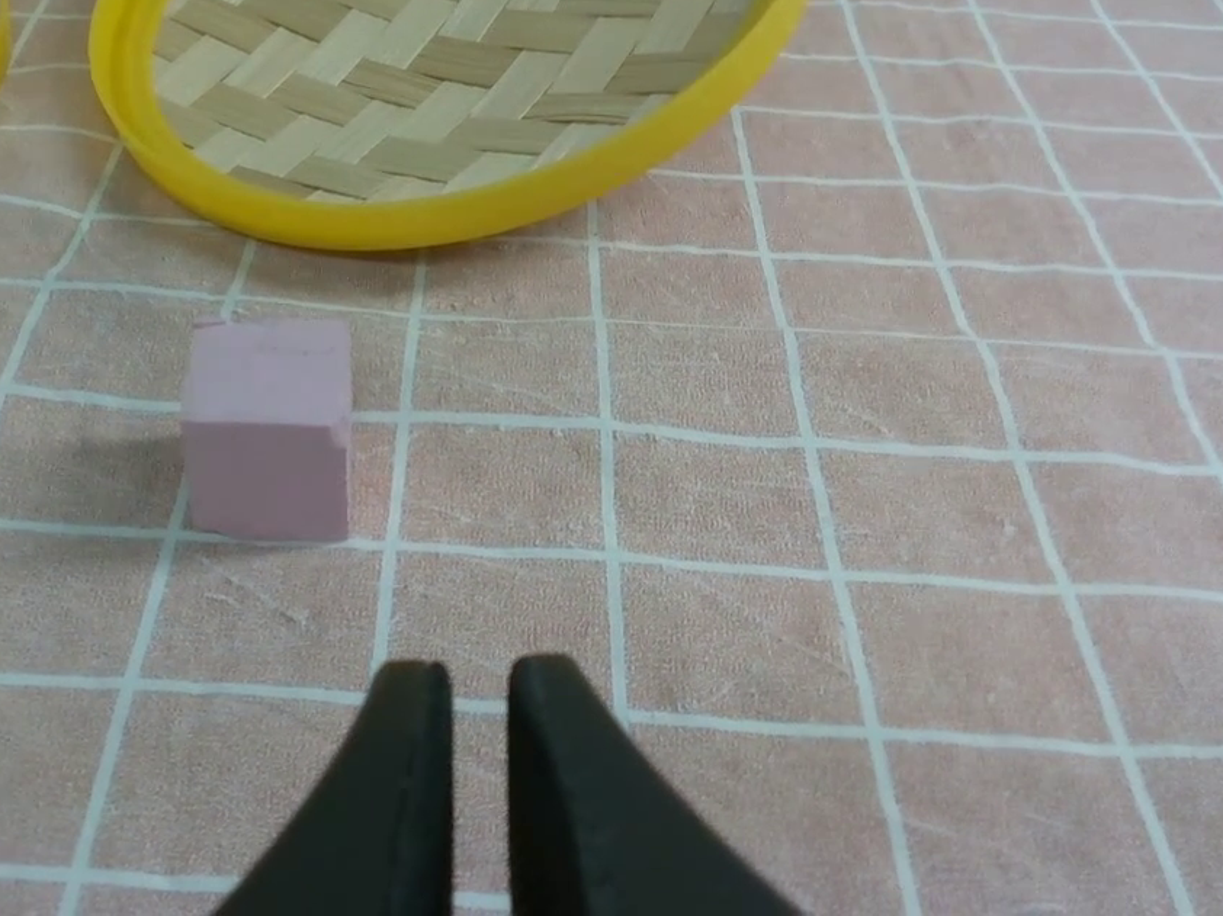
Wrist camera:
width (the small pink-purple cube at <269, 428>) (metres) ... 0.03
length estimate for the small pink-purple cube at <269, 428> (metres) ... 0.05
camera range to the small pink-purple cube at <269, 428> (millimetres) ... 262
